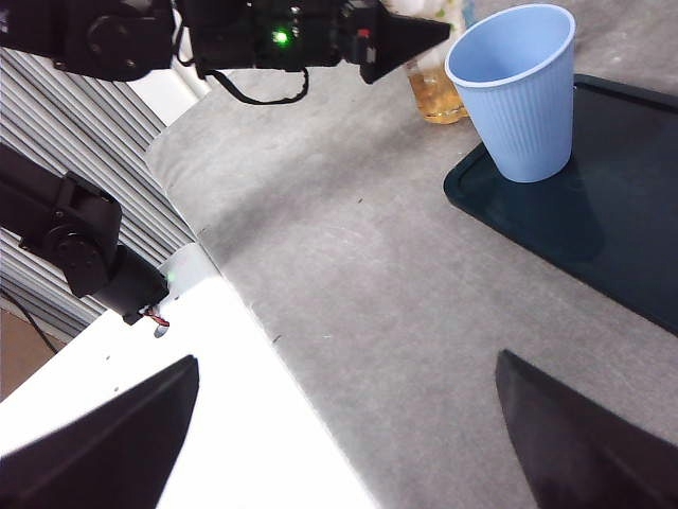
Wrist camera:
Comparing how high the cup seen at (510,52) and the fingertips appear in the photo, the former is higher.
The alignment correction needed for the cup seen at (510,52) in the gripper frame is 12cm to the right and 8cm up.
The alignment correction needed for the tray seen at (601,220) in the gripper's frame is 17cm to the right and 3cm down.
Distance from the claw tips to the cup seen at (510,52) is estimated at 31cm.
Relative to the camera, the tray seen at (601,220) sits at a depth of 33cm.
